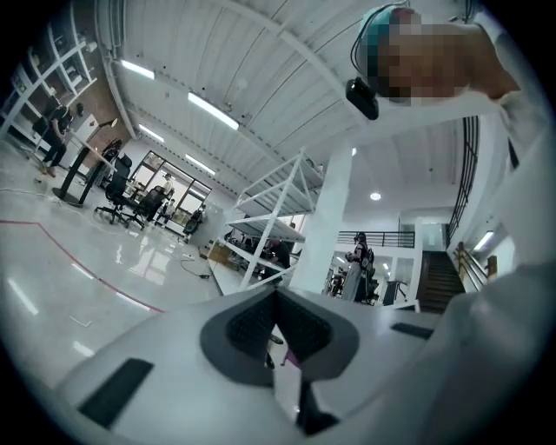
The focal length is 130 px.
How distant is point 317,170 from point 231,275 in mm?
2033

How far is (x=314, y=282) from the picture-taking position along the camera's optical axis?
1128 millimetres

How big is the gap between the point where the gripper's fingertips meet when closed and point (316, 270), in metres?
1.17

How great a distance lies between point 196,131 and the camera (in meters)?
2.91

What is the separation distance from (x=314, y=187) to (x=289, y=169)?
46.2cm

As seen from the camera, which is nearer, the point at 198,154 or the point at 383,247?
the point at 198,154

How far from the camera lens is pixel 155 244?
1.91 m

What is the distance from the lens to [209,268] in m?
2.38

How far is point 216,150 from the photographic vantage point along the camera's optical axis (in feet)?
11.45

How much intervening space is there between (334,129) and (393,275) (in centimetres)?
649.1

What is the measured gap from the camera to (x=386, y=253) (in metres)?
5.22

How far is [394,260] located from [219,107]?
27.336 feet

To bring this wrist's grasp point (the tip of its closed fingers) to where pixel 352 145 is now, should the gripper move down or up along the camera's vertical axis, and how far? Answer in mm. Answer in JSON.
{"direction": "up", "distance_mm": 1258}

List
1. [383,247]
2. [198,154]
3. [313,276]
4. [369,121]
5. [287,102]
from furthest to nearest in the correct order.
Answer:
[383,247]
[198,154]
[287,102]
[369,121]
[313,276]

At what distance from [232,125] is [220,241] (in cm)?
220.8

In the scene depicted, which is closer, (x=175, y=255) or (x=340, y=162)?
(x=340, y=162)

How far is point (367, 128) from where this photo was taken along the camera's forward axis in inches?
55.15

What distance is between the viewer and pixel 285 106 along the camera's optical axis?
1751 millimetres

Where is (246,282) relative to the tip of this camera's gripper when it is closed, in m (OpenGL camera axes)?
(-0.256, -0.439, -0.882)

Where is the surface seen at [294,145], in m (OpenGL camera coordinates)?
(0.358, 1.600, -2.491)

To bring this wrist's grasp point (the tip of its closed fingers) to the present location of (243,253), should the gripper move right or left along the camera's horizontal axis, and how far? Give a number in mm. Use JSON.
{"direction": "left", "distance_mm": 341}

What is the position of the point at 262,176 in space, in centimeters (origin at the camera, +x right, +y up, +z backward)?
(-44.1, 145.0, -395.7)

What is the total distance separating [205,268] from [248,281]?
69.73 inches

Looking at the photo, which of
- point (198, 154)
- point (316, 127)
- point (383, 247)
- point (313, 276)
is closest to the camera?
point (313, 276)

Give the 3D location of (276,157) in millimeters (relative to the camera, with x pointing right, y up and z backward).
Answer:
(-4, 1501, -2861)

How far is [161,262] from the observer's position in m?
1.36
